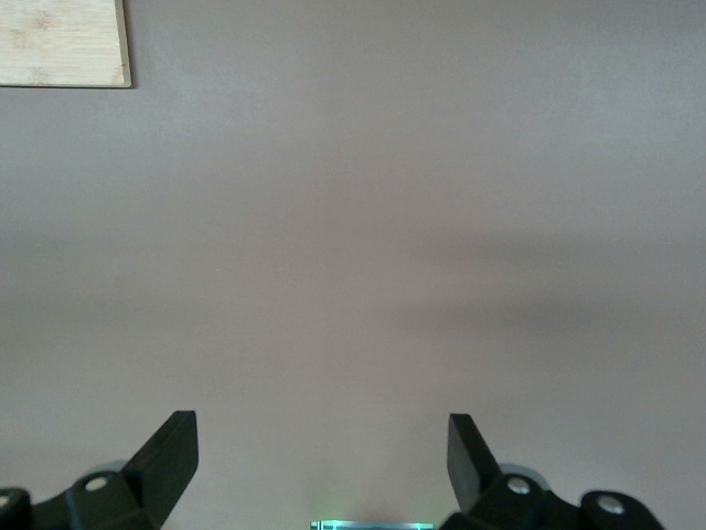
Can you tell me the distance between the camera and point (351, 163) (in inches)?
20.50

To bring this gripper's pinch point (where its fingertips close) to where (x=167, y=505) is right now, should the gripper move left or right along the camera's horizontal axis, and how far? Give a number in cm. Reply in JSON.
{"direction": "left", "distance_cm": 4.5}

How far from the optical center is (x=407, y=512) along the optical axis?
667 millimetres

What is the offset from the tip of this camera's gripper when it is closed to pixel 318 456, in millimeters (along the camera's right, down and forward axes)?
(-46, 225, 474)

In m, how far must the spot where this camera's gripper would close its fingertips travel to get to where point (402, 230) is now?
0.40

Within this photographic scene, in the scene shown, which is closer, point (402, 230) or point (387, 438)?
point (402, 230)

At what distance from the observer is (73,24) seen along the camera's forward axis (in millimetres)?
470

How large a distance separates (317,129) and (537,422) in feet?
1.68

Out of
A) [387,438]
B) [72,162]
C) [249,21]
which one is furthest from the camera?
[387,438]

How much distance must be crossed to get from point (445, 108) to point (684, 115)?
286 mm

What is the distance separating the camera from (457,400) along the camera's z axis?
0.61 metres

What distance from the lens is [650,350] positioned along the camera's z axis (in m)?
0.59

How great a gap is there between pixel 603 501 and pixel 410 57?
489mm

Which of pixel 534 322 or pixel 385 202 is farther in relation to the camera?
pixel 534 322

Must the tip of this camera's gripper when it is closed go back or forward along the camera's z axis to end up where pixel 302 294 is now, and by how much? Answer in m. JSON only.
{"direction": "forward", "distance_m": 0.404}

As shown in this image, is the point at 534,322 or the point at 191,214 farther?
the point at 534,322

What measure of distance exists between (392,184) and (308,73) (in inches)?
6.39

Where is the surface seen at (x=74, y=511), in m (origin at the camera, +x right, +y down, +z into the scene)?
(-0.065, 0.057, 0.098)

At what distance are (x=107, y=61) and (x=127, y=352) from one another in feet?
1.22

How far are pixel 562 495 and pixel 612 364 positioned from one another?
22.9cm

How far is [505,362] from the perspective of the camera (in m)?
0.59

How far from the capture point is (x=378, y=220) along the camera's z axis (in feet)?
1.77

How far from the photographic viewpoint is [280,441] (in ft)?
2.07

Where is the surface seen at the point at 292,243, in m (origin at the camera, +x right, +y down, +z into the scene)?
(-0.081, -0.030, 0.548)

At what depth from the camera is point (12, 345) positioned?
1.933 ft

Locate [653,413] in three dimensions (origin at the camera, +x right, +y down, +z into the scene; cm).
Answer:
(43.3, 21.3, 61.4)

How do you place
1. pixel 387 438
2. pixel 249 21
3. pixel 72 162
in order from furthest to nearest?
pixel 387 438 → pixel 72 162 → pixel 249 21
